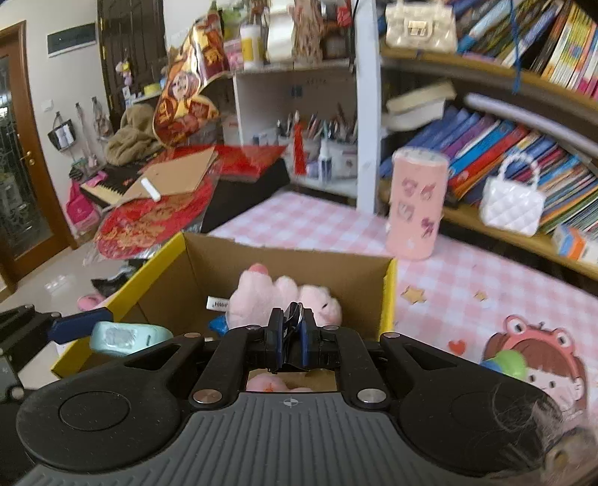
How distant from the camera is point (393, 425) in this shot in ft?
0.151

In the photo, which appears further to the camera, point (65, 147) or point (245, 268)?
point (65, 147)

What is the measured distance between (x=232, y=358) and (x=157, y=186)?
0.701 metres

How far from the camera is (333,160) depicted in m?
0.671

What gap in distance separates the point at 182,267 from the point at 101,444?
0.290 meters

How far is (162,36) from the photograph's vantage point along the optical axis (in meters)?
1.047

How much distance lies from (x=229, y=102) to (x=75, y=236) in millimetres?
2076

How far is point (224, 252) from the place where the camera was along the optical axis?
0.297m

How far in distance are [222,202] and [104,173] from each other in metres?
0.741

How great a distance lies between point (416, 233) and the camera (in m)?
0.385

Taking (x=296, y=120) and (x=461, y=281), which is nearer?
(x=461, y=281)

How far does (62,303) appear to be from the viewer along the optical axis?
1394 millimetres

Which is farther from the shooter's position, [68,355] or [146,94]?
[146,94]

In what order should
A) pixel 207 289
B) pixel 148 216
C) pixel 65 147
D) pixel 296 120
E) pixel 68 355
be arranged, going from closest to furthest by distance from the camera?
pixel 68 355
pixel 207 289
pixel 296 120
pixel 148 216
pixel 65 147

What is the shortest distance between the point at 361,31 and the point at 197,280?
47.5 centimetres

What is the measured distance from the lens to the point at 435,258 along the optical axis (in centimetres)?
41.2

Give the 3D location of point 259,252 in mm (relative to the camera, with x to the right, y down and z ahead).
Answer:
(-29, 4, 281)

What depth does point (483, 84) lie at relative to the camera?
1.191 feet

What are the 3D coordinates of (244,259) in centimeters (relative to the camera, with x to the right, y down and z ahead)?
(-4.7, 1.1, 29.2)

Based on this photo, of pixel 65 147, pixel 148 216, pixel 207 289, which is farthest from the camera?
pixel 65 147

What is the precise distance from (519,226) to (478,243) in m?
0.096

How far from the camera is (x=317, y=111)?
2.652 ft

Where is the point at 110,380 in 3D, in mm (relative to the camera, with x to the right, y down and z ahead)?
(-45, 33, 54)
